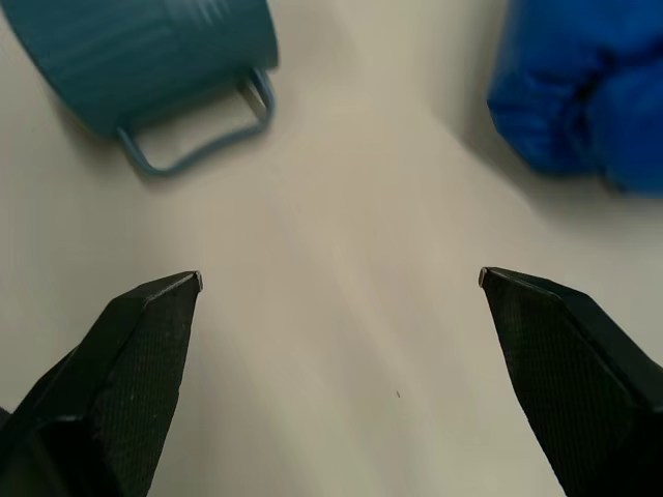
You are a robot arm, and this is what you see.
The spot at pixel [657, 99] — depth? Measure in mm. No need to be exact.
153 mm or so.

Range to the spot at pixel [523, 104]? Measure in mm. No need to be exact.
Roughly 185 mm.

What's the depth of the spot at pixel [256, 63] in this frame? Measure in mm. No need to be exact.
It's roughly 198 mm from the lens.

